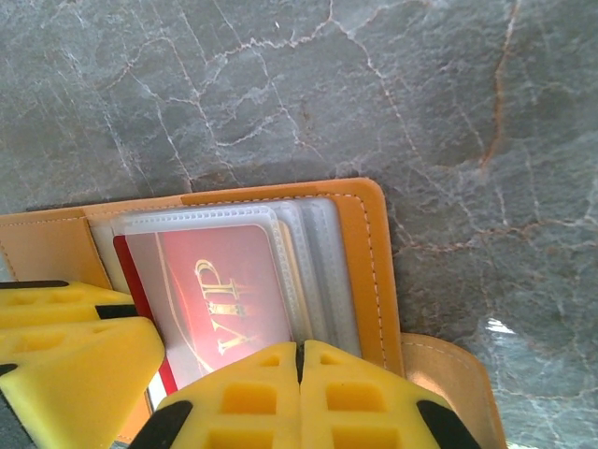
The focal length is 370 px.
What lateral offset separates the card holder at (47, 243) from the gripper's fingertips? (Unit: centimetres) left 9.7 centimetres
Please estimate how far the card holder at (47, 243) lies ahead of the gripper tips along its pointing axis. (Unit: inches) 2.0 inches
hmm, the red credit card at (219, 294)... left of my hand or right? left
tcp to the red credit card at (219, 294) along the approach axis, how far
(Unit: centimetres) 1.1 centimetres
